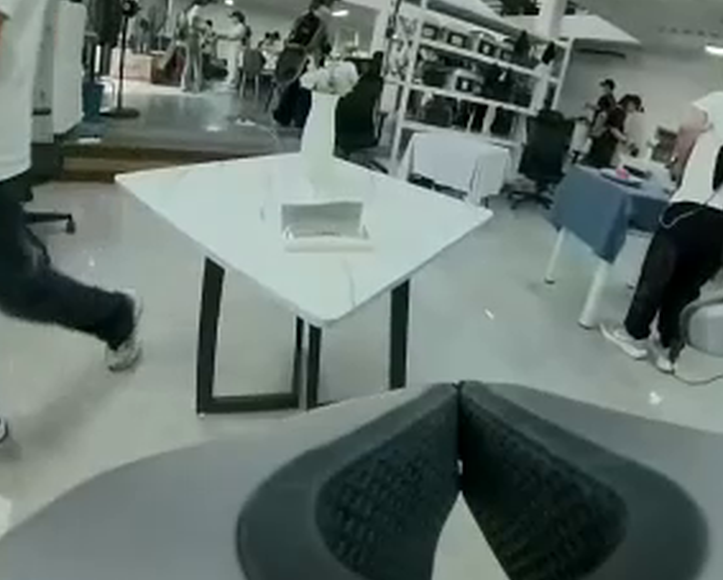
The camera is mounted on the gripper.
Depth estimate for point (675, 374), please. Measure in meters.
1.59 meters
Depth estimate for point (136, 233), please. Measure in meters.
2.18 meters
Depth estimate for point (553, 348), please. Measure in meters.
1.76 meters
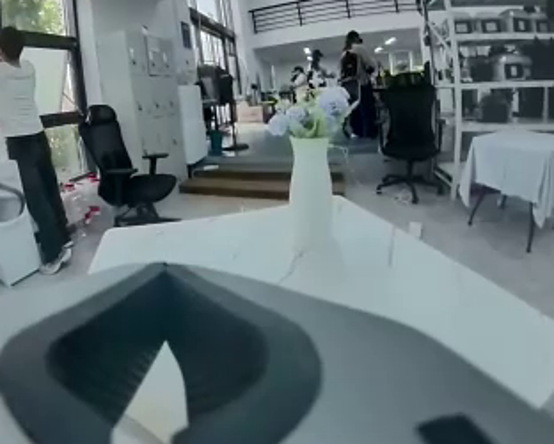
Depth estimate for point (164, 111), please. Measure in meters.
2.47 meters
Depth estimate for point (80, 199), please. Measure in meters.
1.88 meters
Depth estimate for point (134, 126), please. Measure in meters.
2.12 meters
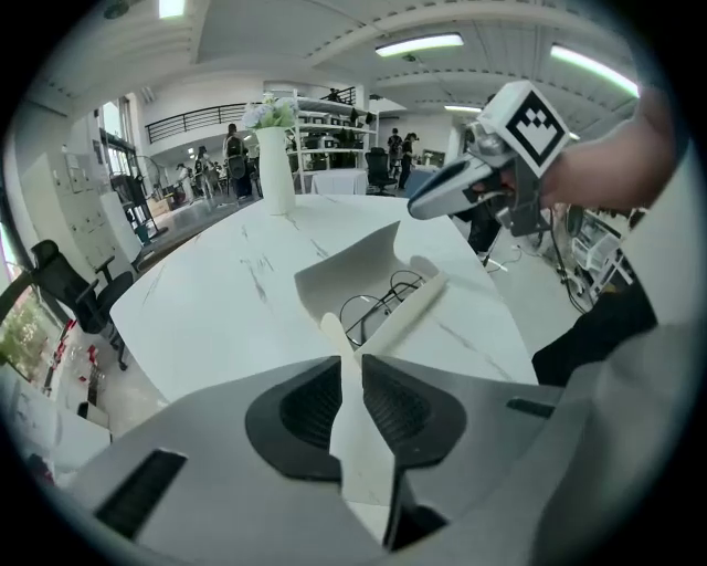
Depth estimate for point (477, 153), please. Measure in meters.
0.13 meters
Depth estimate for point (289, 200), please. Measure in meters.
0.45 meters
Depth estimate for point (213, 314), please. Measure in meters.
0.18 meters
